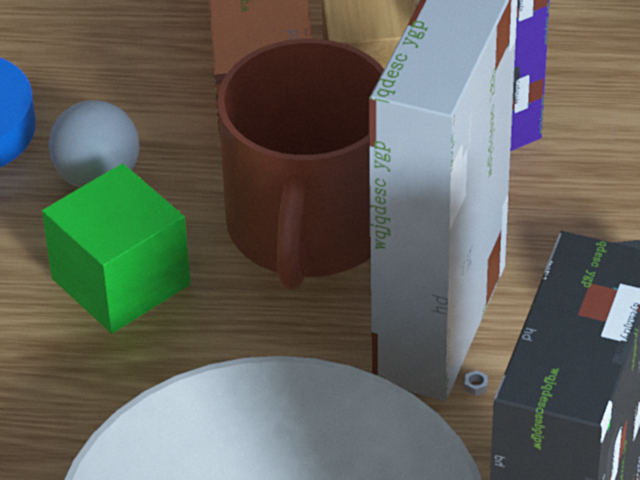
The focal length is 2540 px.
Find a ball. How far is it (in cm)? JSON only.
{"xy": [92, 141], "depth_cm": 118.6}
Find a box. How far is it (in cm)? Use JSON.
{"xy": [439, 188], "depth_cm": 102.6}
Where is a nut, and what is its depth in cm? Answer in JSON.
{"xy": [478, 378], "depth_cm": 112.7}
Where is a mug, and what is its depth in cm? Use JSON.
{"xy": [299, 193], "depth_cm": 111.8}
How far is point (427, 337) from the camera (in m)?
1.094
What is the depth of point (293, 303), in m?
1.163
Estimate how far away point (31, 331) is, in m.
1.155
